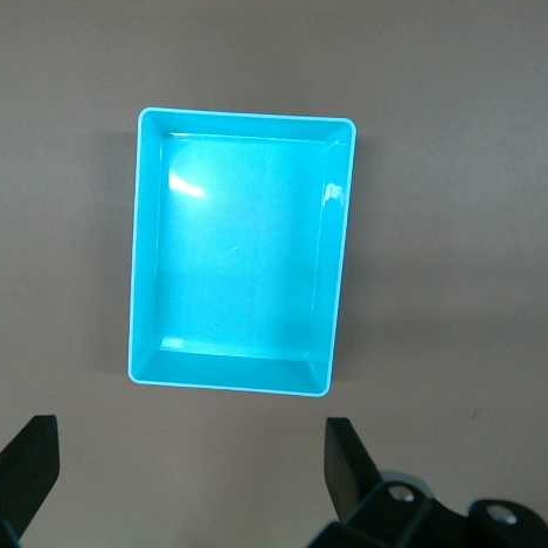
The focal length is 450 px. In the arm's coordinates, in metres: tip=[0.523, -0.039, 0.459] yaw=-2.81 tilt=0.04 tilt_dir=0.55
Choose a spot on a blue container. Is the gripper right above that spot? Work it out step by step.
Blue container: at (147, 243)
Spot straight below the gripper: (224, 285)
Error right in the image ≈ -0.094 m
Error up in the image ≈ 0.061 m
Image right, in the arm's axes = (cos(yaw), sin(yaw)) = (cos(-2.81), sin(-2.81)) = (-0.946, -0.326)
Image up, in the arm's axes = (-sin(yaw), cos(yaw)) = (0.326, -0.946)
Move = error right × image right + error up × image up = -0.094 × (-0.946, -0.326) + 0.061 × (0.326, -0.946) = (0.109, -0.027) m
Target = tip + move = (0.523, -0.039) + (0.109, -0.027) = (0.632, -0.066) m
Length of the move = √(0.109² + (-0.027)²) = 0.112 m
Lined up (within 0.02 m)? 0.112 ≥ 0.02, so no
